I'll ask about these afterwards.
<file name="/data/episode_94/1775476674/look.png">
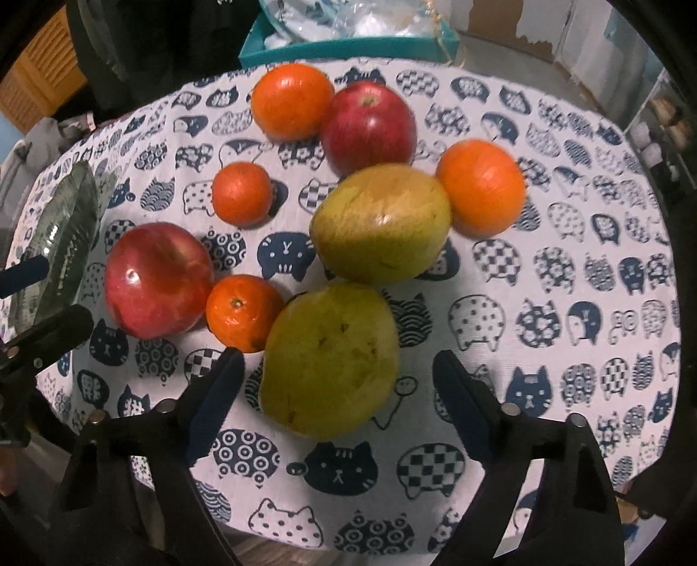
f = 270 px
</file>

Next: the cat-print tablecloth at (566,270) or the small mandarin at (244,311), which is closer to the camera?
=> The small mandarin.
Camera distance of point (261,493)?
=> 11.3 cm.
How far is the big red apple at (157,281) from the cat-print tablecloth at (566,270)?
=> 26.9 cm.
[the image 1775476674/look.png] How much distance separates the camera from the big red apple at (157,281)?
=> 11.4 cm.
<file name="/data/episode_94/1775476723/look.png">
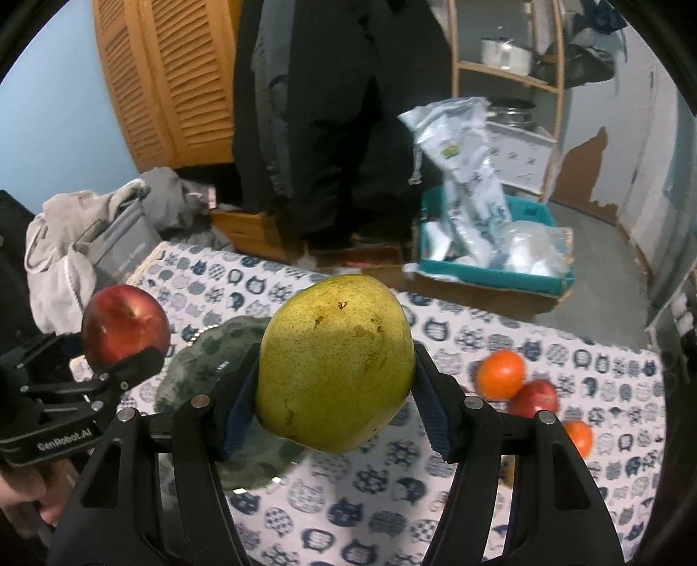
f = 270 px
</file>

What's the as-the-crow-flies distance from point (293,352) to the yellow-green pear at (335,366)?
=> 1.5 cm.
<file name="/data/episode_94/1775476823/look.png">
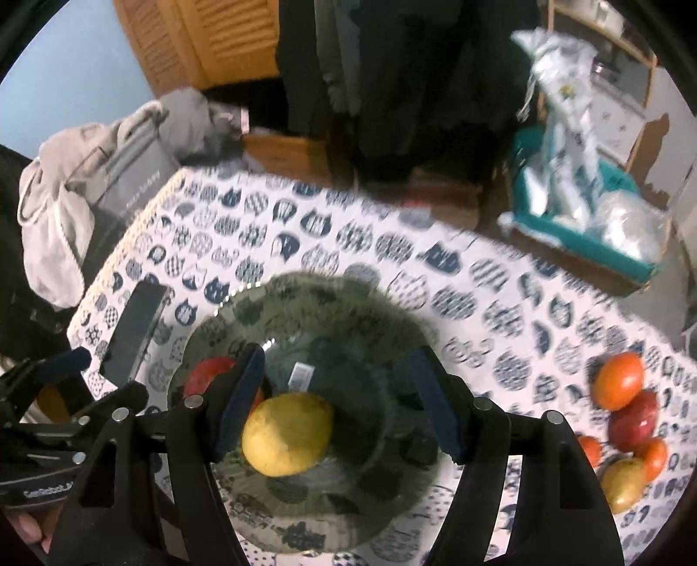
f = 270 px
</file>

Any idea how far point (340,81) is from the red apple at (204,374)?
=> 49.3 cm.
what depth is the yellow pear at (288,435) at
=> 16.6 cm.
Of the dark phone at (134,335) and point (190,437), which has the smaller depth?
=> Point (190,437).
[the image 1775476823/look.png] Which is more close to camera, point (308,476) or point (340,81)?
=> Point (308,476).
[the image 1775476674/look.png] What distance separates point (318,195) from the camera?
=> 19.1 cm.
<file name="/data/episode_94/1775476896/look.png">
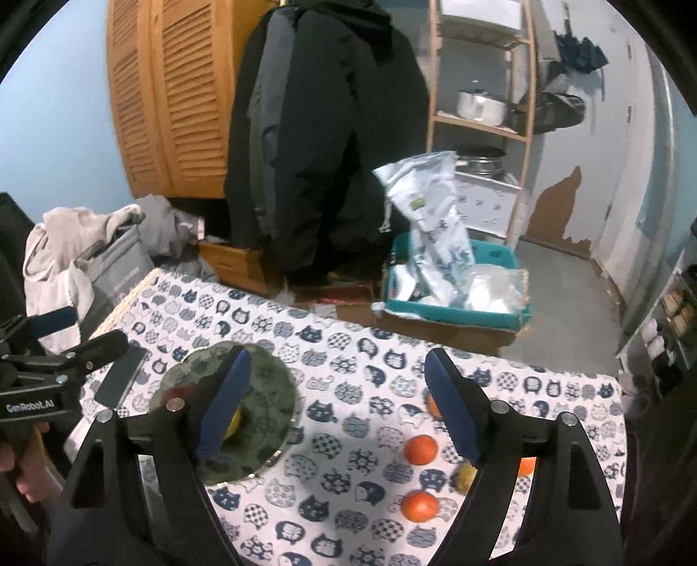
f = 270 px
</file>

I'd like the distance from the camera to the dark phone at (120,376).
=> 37.9 cm.
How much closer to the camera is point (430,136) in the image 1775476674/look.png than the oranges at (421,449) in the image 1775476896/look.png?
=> 9.1 cm.
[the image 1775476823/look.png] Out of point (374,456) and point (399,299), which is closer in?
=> Point (374,456).
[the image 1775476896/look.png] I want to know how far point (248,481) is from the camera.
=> 27.2 cm.
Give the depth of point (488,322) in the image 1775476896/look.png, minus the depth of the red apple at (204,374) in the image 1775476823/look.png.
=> 32.6 cm.
